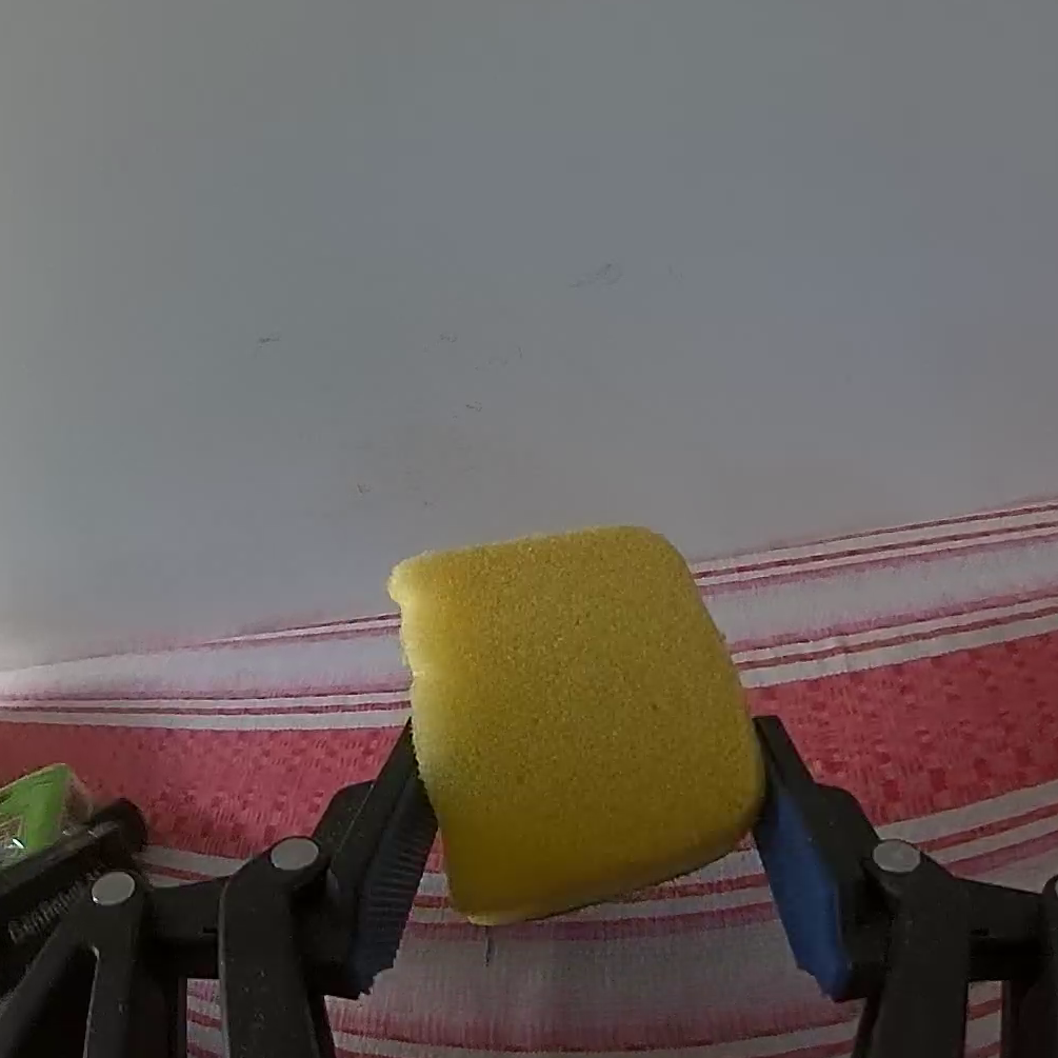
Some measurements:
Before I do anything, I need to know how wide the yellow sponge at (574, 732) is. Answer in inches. It's about 2.0 in across.
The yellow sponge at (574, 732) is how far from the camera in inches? Looks like 3.8 in.
